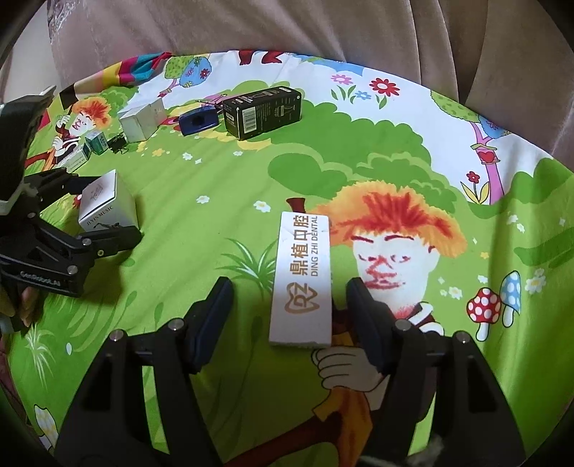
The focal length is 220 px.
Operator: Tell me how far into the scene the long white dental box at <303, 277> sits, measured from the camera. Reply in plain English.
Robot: Somewhere near 0.118m.
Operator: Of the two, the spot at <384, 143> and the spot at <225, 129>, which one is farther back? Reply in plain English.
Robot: the spot at <225, 129>
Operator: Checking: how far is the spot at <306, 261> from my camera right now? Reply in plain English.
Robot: I'd say 0.124m.
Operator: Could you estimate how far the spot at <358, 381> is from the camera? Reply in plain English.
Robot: About 0.089m.
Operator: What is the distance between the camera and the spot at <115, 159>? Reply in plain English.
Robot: It's 0.222m away.
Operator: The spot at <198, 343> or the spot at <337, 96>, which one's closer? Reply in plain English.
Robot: The spot at <198, 343> is nearer.
